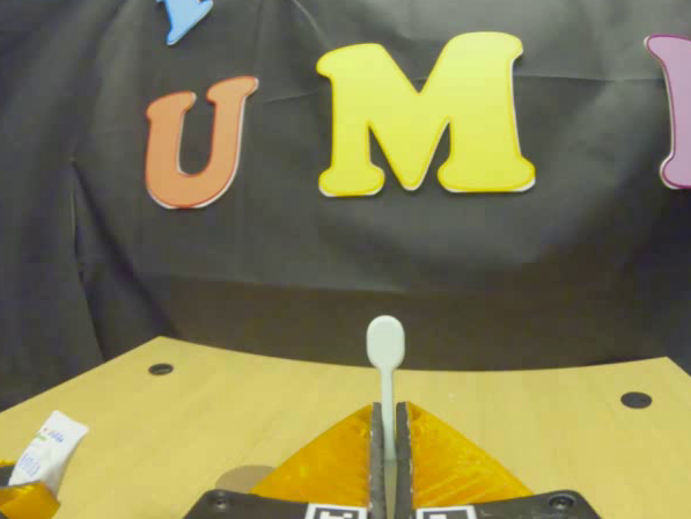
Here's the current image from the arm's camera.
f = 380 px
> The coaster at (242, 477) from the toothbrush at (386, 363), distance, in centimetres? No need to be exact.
Approximately 37 centimetres.
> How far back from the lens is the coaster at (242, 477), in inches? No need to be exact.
It's 15 inches away.
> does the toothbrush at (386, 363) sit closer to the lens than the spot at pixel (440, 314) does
Yes
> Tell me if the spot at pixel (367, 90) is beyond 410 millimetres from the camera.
Yes
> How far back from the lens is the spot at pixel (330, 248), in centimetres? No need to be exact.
I'd say 62 centimetres.
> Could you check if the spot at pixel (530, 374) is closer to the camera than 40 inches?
Yes
